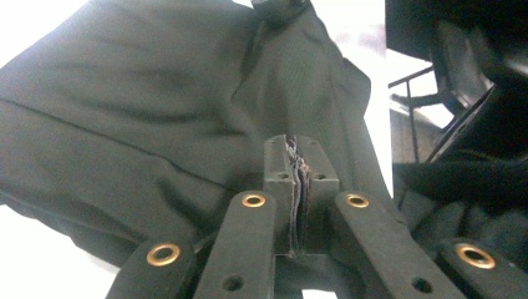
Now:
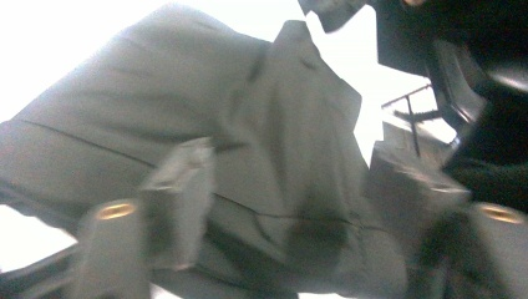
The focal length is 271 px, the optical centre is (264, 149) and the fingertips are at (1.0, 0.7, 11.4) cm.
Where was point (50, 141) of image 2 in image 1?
[24, 121]
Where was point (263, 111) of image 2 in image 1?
[263, 91]
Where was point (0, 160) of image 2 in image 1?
out of view
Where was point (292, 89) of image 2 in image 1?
[295, 64]
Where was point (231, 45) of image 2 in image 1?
[229, 16]
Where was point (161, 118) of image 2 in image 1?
[153, 98]
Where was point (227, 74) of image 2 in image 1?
[224, 48]
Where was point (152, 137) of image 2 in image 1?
[144, 119]
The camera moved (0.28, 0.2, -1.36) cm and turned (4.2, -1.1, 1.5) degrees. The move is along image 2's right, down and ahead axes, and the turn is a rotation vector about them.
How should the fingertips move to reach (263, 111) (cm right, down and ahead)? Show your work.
Same point in image 1: (263, 91)
Lens distortion: small
Without the rotation = (263, 91) rotated by (-4.2, 1.1, -1.5) degrees = (267, 111)
Disparity in x = 267 - 263 = 4 px, too small to triangulate
Estimated depth ≈ 18.9 cm
Right of the camera = (x - centre x) * depth / focal length = (263 - 264) * 18.9 / 271 = -0.1 cm
Down from the camera = (y - centre y) * depth / focal length = (111 - 149) * 18.9 / 271 = -2.7 cm
From the fingertips = (right, down, depth) - fingertips = (-0.1, -2.7, 18.9) - (1.0, 0.7, 11.4) = (-1.1, -3.4, 7.5) cm
Is that point where the fingertips would close? no
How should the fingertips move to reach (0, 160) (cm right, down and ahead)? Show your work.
Same point in image 1: out of view, so can't triangulate
Estimated depth ≈ 12.2 cm
Right of the camera = (x - centre x) * depth / focal length = (0 - 264) * 12.2 / 271 = -11.9 cm
Down from the camera = (y - centre y) * depth / focal length = (160 - 149) * 12.2 / 271 = 0.5 cm
From the fingertips = (right, down, depth) - fingertips = (-11.9, 0.5, 12.2) - (1.0, 0.7, 11.4) = (-12.9, -0.2, 0.8) cm
Is that point where the fingertips would close? no
